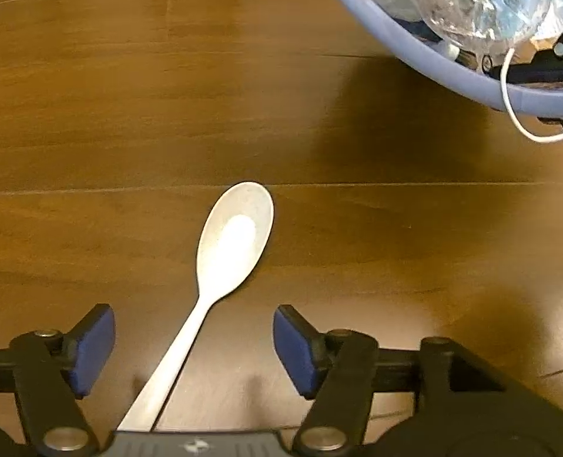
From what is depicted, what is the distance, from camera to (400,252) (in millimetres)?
247

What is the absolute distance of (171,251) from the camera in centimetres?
22.8

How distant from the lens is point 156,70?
31.0 centimetres

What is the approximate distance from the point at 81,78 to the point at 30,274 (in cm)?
17.0

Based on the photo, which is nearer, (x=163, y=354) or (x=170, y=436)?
(x=170, y=436)

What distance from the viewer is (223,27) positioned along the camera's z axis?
13.86 inches

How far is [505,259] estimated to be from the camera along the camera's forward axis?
10.02 inches

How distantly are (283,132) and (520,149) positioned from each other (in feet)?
0.650

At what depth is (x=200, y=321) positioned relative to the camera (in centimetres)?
20.6

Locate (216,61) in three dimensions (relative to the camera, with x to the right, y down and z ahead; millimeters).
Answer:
(-48, -131, 323)

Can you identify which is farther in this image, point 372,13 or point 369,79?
point 369,79

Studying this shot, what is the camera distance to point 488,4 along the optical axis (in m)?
0.138

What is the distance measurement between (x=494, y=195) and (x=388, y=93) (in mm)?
115

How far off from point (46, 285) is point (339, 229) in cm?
16.5

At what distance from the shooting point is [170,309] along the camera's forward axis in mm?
211

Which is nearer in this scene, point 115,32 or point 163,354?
point 163,354

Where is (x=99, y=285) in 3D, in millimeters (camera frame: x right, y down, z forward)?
(-93, 31, 210)

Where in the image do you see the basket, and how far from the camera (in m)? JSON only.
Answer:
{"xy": [462, 74], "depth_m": 0.181}
